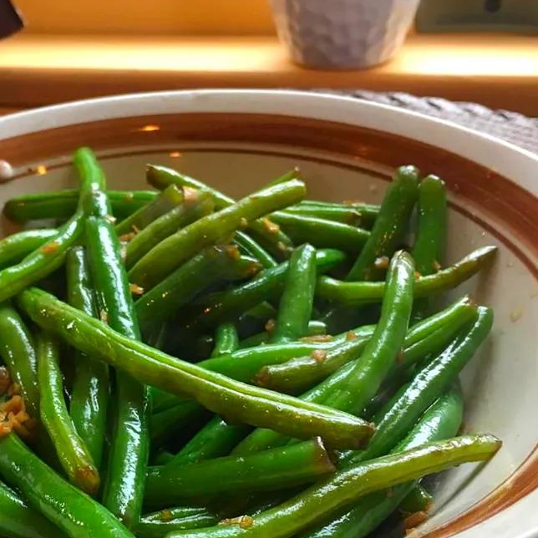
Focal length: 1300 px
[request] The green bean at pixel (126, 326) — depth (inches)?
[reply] I'd estimate 12.3 inches.
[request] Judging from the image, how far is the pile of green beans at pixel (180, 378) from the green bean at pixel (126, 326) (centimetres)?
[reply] ~2.9 centimetres
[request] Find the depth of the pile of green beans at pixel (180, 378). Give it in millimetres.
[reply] 288 millimetres, roughly.
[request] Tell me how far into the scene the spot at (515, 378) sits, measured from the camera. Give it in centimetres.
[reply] Around 30.4 centimetres.
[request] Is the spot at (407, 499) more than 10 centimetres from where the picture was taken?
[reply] yes
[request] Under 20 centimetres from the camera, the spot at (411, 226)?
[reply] no
